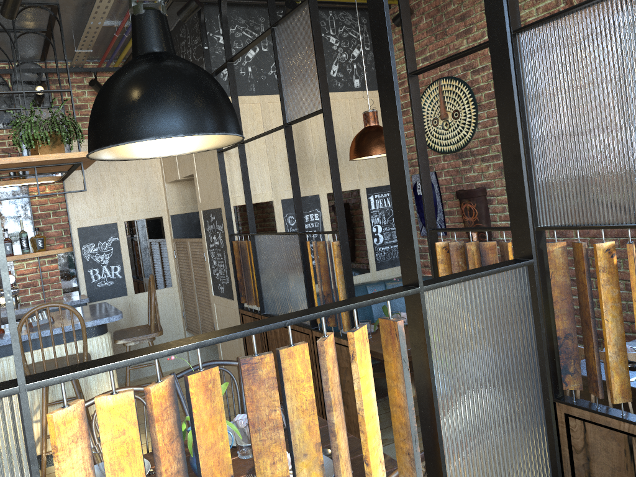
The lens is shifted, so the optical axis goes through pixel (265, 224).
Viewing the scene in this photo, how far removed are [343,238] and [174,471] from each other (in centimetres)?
217

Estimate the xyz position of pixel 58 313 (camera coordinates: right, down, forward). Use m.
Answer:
(-1.69, 0.72, 4.46)

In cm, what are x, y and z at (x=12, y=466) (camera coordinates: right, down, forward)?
(-36, 34, 77)

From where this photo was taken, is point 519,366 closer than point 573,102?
Yes

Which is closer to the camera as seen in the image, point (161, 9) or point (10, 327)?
point (10, 327)

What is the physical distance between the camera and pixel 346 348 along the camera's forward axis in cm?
305

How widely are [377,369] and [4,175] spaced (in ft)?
12.6

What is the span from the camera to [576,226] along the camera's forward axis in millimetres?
1726

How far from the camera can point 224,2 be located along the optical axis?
3.91m

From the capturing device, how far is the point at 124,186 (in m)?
5.71

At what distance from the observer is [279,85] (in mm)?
3304

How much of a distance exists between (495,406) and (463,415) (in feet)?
0.31

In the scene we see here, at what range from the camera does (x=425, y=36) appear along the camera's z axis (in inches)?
180

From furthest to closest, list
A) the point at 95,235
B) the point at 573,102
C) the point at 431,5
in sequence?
the point at 95,235 → the point at 431,5 → the point at 573,102

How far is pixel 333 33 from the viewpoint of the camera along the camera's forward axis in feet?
16.0

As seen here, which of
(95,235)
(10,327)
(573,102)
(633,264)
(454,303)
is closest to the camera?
(10,327)

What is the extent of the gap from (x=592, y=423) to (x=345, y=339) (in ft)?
4.60

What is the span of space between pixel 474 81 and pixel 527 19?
1.92 ft

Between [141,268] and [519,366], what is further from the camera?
[141,268]

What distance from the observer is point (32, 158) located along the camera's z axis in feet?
12.3

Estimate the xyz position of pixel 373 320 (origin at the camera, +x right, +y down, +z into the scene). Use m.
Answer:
(0.92, 0.82, 4.66)

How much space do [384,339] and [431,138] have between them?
384cm

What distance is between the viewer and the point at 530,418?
4.04 feet
